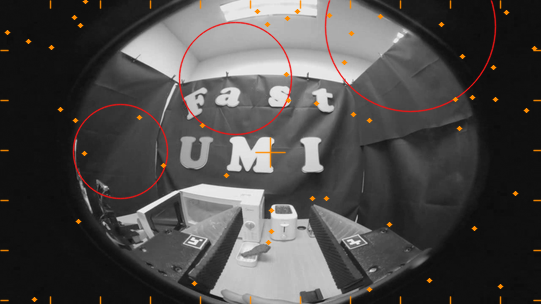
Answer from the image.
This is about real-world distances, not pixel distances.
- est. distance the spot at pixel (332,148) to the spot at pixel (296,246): 85 cm
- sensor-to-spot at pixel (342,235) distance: 8 cm
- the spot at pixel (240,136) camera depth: 107 cm
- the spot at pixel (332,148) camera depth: 102 cm
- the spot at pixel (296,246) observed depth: 50 cm
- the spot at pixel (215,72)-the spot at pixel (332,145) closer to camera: the spot at pixel (332,145)
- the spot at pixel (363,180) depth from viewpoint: 90 cm
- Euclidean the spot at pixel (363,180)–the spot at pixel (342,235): 108 cm
